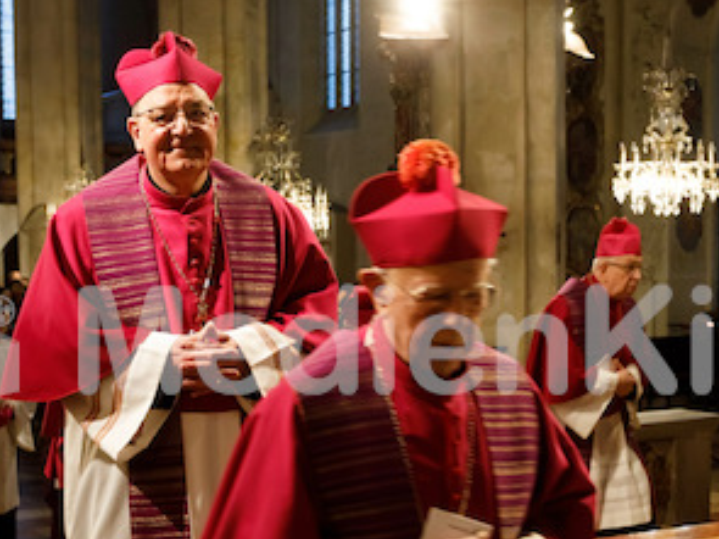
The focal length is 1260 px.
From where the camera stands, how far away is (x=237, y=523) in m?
1.97

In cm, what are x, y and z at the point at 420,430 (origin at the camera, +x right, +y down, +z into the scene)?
(10, 26, 205)

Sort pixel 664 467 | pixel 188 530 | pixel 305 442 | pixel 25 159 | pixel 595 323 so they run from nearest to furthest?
pixel 305 442 < pixel 188 530 < pixel 595 323 < pixel 664 467 < pixel 25 159

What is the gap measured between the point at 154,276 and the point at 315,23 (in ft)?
64.4

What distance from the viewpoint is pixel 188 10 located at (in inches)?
478

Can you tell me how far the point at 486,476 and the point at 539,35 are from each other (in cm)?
544

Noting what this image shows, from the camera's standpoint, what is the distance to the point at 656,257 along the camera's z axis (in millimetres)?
15716

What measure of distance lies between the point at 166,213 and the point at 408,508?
4.60ft

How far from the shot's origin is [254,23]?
12.2m

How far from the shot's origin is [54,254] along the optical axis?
3.10m

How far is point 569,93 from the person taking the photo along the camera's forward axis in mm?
16214

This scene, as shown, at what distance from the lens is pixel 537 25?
7.19 m

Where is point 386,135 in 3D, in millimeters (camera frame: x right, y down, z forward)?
(435, -2138, 20373)

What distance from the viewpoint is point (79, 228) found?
3.09 meters

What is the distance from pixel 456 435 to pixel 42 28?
16.7m

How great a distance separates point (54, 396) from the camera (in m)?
2.94

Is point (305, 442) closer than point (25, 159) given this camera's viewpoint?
Yes

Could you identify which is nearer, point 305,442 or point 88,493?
point 305,442

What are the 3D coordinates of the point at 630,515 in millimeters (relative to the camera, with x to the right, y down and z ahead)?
(1180, 1073, 5411)

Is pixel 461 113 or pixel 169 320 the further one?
pixel 461 113

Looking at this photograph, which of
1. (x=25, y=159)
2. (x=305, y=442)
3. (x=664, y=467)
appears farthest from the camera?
(x=25, y=159)

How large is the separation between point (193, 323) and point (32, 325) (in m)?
0.37

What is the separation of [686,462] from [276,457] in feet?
16.7
